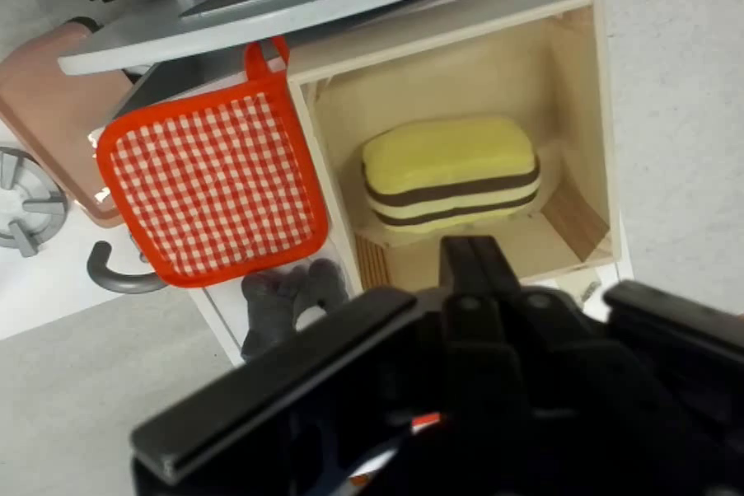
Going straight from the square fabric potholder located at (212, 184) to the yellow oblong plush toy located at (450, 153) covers one hundred twenty-nine millimetres.
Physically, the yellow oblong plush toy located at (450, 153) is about eighty-four millimetres in length.
